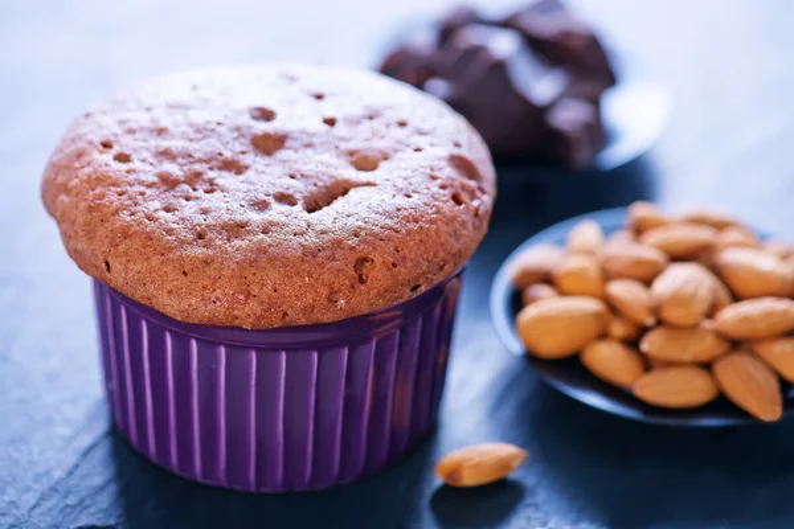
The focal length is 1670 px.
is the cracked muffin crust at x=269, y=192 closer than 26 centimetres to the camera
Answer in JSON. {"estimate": false}
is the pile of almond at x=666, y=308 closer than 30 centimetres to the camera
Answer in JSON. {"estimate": false}
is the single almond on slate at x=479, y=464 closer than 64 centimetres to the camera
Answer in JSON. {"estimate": true}
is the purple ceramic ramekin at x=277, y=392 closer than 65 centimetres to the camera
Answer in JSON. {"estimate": true}
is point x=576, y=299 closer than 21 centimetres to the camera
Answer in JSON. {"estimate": false}
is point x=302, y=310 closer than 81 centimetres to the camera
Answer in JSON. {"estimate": true}
